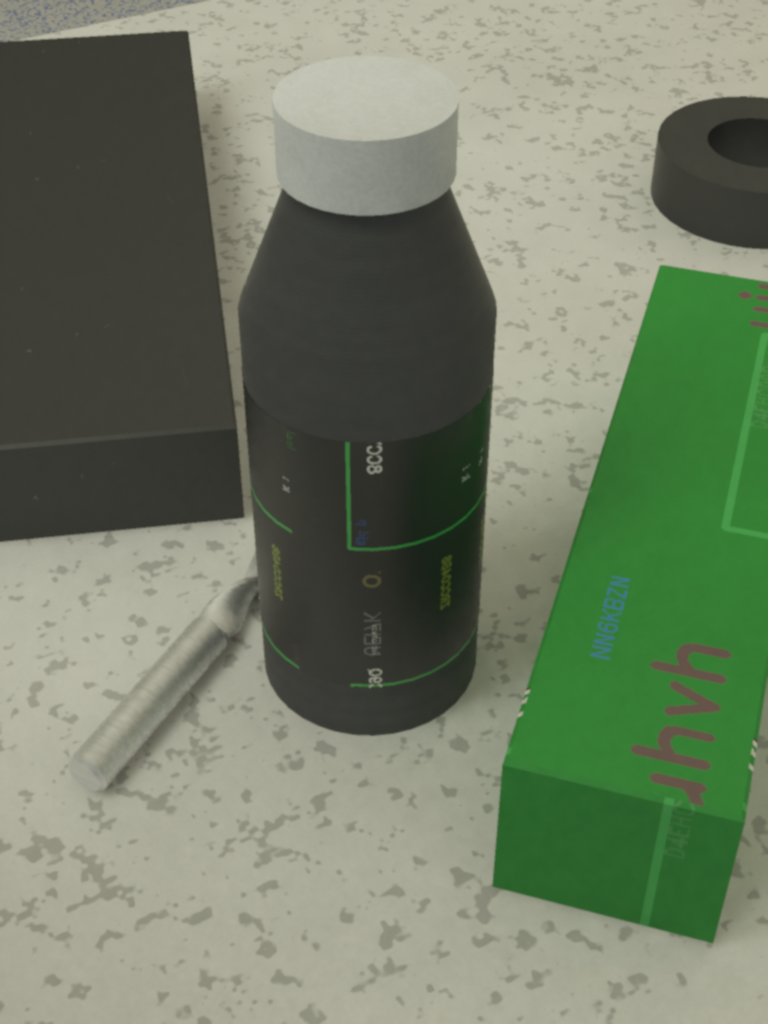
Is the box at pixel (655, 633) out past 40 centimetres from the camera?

nope

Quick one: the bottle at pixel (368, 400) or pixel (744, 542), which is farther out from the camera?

pixel (744, 542)

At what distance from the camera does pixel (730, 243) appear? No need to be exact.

45 centimetres

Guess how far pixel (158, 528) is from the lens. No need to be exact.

36 centimetres

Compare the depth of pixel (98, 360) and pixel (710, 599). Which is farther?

pixel (98, 360)

